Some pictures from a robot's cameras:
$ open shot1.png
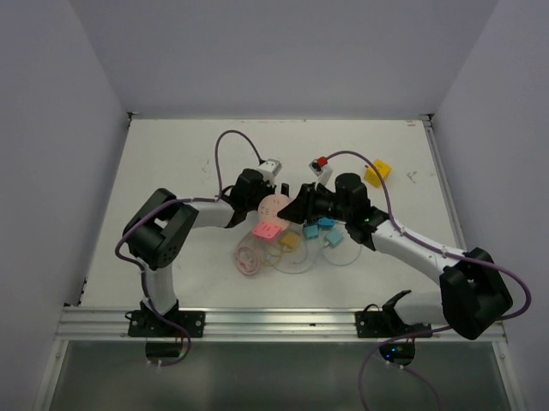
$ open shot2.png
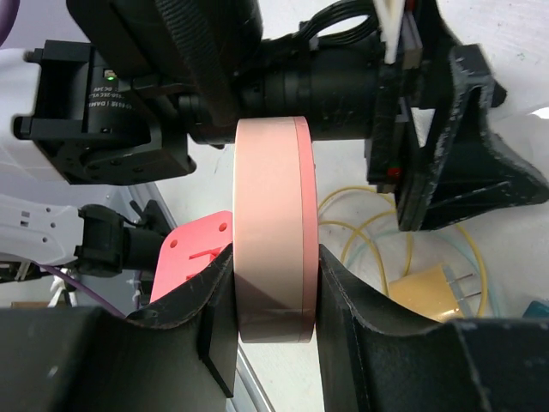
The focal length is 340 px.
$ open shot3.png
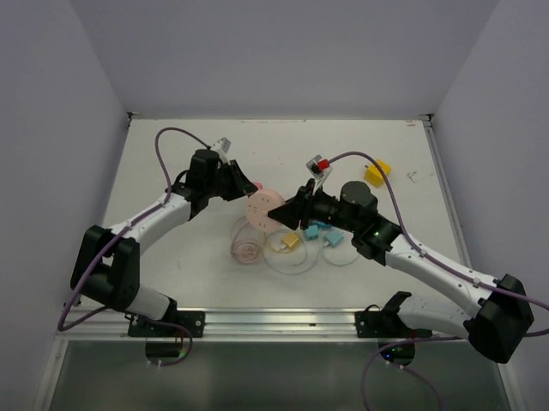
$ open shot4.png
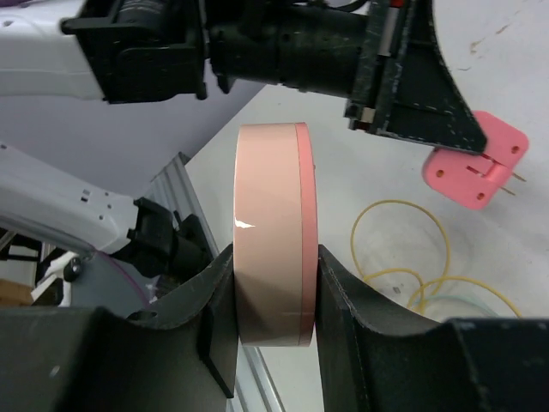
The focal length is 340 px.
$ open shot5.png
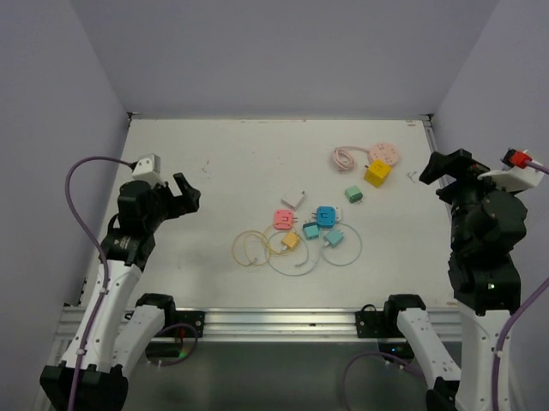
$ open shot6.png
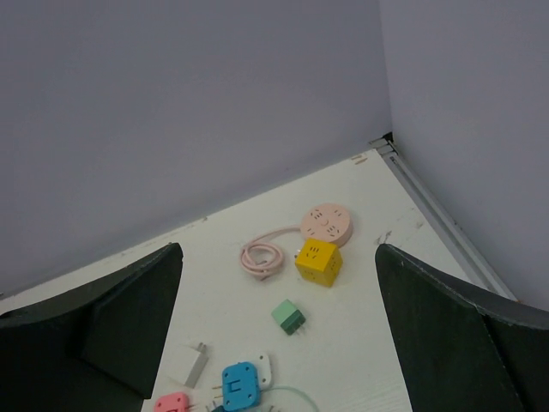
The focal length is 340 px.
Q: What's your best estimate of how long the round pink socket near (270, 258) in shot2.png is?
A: Approximately 85 millimeters.
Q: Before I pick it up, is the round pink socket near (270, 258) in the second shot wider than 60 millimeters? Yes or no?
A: No.
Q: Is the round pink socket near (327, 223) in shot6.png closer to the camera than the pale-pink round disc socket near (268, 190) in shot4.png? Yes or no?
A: No.
